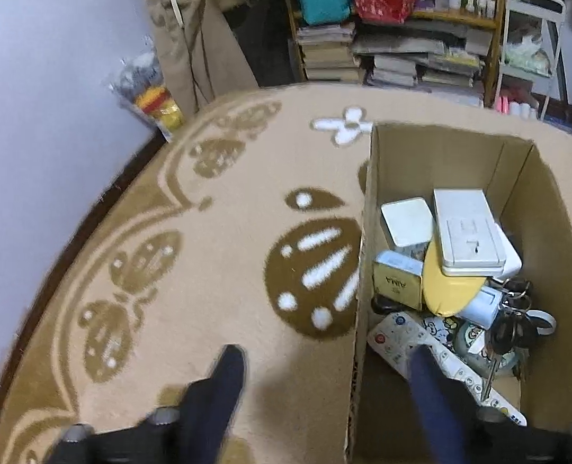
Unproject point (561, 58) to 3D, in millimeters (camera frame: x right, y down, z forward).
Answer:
(1038, -745, 806)

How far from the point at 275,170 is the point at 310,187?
5.9 cm

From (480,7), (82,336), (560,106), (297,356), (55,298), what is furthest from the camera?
(560,106)

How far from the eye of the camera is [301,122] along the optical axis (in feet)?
1.522

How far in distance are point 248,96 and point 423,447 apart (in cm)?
60.6

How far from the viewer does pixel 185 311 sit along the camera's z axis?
0.308 meters

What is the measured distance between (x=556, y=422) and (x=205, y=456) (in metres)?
0.215

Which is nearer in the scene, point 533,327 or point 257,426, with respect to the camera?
point 533,327

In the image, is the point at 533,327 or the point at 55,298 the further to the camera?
the point at 55,298

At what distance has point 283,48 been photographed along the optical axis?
43.40 inches

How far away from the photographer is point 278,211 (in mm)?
357

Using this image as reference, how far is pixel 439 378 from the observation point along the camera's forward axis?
0.084 metres

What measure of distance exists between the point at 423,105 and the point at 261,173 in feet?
0.884

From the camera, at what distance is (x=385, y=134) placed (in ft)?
0.829

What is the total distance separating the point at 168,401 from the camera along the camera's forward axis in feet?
0.835

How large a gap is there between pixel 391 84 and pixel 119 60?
1.008 m

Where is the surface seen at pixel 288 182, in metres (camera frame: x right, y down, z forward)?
(0.002, -0.058, 0.383)

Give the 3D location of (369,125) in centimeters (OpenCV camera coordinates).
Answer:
(11.1, -14.8, 42.3)

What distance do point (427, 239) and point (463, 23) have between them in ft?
3.200

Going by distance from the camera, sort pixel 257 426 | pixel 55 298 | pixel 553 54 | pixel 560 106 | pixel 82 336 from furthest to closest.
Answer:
pixel 560 106, pixel 553 54, pixel 55 298, pixel 82 336, pixel 257 426

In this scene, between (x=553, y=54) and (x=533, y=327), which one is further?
(x=553, y=54)

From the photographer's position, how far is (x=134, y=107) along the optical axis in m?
1.066

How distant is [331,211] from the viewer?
33.8cm
